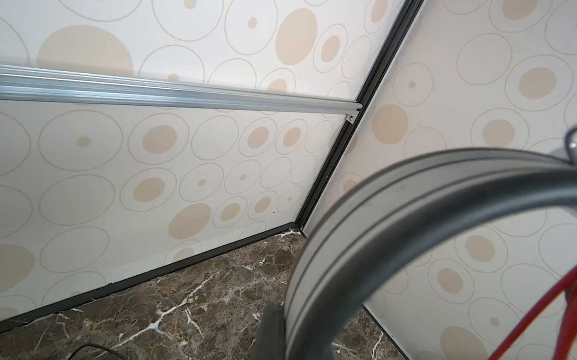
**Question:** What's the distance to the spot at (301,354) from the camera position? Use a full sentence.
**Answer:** The camera sees the spot at (301,354) at a depth of 0.066 m.

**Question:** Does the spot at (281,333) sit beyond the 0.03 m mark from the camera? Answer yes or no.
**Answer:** yes

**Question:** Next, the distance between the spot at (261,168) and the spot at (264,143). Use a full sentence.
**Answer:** The spot at (264,143) lies at a distance from the spot at (261,168) of about 0.081 m.

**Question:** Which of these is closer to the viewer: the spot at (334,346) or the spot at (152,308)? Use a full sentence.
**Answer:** Between the spot at (334,346) and the spot at (152,308), the one more in the foreground is the spot at (152,308).

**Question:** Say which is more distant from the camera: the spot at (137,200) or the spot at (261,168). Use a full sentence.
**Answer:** Measured from the camera, the farther of the spot at (137,200) and the spot at (261,168) is the spot at (261,168).

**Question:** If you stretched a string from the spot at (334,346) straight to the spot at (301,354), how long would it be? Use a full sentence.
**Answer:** Taking depth into account, the spot at (334,346) and the spot at (301,354) are 0.730 m apart.

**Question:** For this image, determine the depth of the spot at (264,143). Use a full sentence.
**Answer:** From the viewpoint of this photo, the spot at (264,143) is 0.683 m away.

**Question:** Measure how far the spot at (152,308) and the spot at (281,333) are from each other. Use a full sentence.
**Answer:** The Euclidean distance from the spot at (152,308) to the spot at (281,333) measures 0.633 m.

